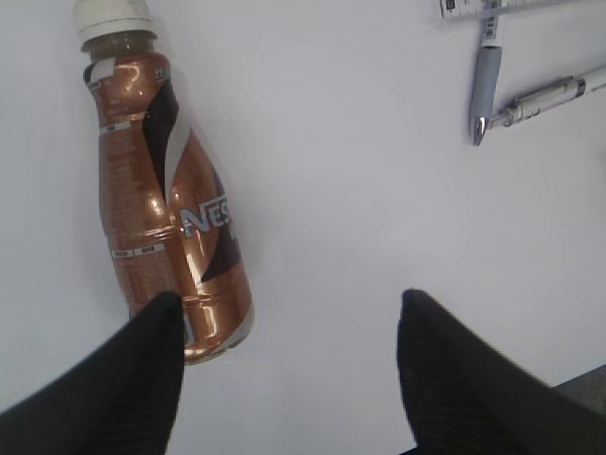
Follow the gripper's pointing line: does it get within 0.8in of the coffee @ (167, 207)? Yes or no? No.
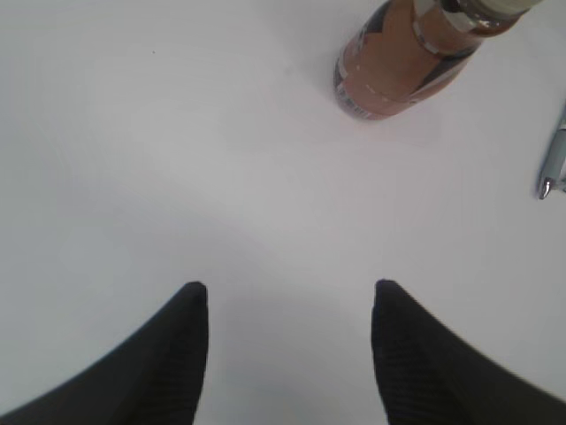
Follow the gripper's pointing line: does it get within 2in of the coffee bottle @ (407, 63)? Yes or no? No.
